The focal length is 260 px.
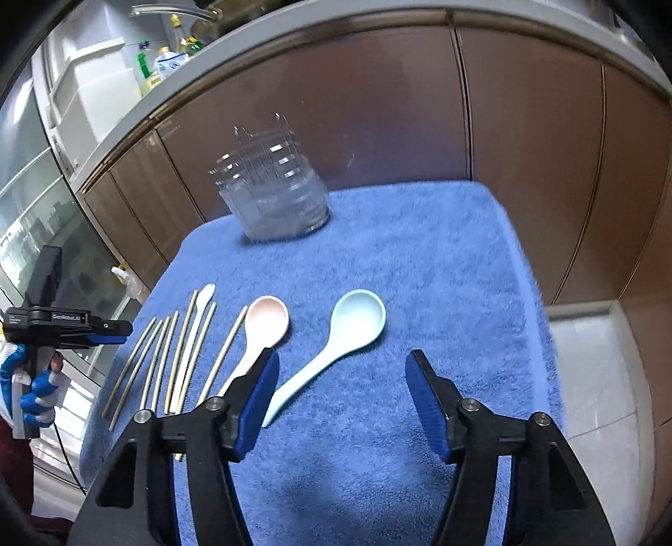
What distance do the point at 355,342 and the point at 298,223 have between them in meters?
0.198

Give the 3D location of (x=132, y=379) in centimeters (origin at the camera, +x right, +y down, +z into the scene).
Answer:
(-29.1, 12.9, 25.3)

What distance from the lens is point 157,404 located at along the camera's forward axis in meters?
0.220

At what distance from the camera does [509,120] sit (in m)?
0.275

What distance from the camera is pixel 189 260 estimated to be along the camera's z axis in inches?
16.70

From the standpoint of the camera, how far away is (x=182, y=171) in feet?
1.426

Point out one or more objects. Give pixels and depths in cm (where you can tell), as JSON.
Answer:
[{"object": "pink spoon", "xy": [264, 328], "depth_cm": 24.2}, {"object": "light blue spoon", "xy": [353, 328], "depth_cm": 21.8}, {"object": "clear utensil holder", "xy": [273, 201]}]

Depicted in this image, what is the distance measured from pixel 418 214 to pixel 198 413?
0.327 m

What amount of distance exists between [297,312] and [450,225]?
20.9cm

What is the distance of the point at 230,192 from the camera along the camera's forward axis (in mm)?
321

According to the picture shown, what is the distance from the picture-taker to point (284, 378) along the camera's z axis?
214 mm

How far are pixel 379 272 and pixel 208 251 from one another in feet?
1.050

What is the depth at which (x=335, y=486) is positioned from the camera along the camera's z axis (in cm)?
14.2

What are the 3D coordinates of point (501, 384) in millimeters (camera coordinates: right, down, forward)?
(120, 74, 158)

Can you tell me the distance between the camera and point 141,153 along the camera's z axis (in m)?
0.396

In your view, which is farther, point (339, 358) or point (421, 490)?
point (339, 358)

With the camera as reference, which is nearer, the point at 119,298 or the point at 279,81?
the point at 279,81

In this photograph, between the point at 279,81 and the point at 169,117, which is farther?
the point at 169,117
